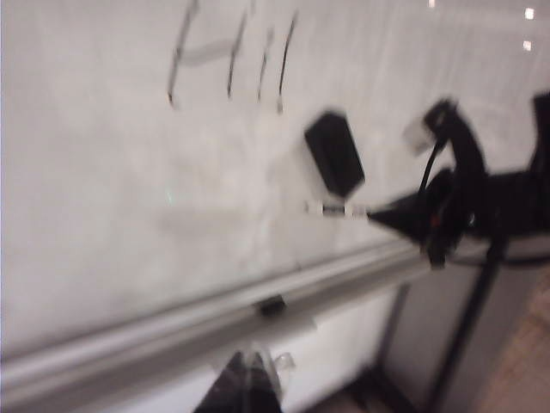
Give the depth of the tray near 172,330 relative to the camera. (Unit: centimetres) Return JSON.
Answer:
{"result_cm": 44.9}
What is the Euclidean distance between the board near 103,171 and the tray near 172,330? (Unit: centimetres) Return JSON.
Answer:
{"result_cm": 21.1}
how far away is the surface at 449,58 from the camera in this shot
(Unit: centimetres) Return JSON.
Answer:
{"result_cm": 59.1}
